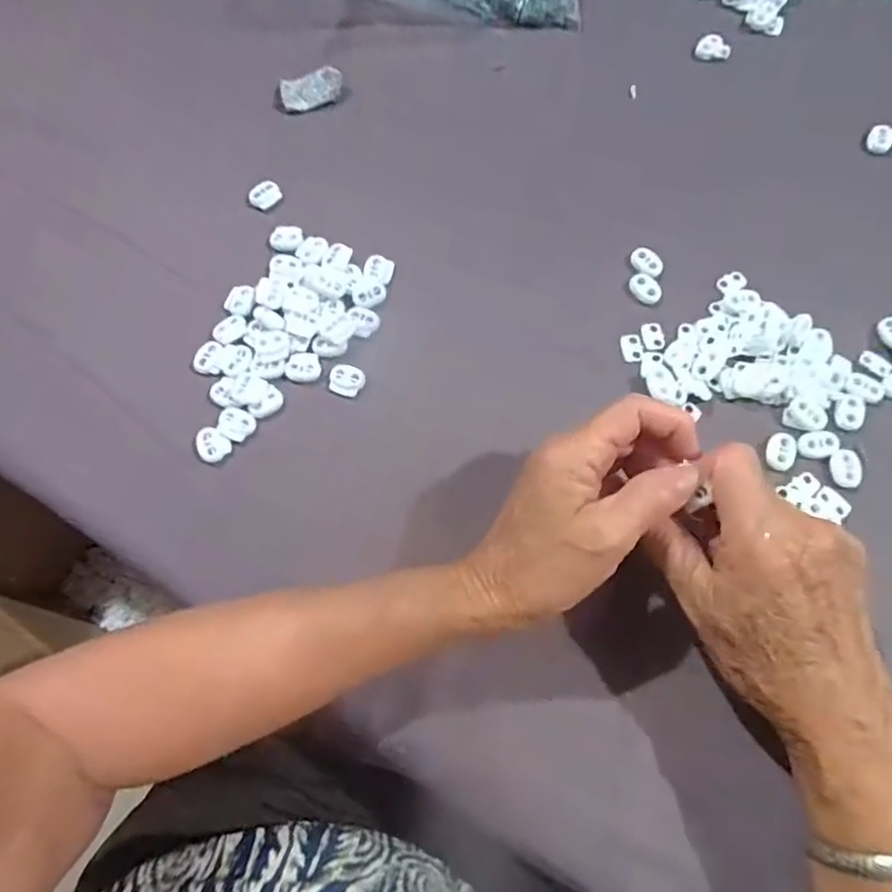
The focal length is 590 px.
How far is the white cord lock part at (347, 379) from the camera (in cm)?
36.8
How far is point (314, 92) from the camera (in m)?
0.439
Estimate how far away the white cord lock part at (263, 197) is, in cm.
41.7
